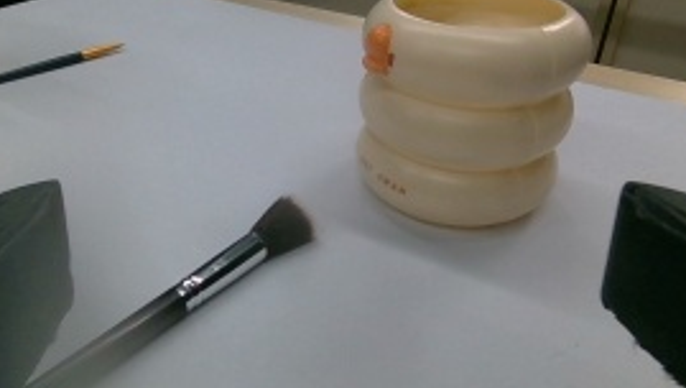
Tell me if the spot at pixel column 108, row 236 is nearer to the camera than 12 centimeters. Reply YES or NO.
NO
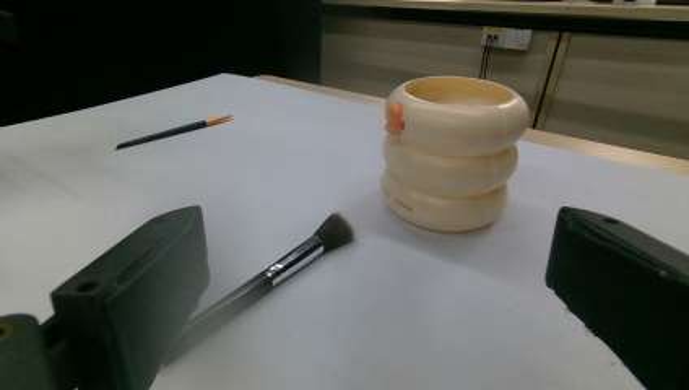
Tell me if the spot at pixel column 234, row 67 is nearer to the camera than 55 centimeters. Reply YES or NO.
NO
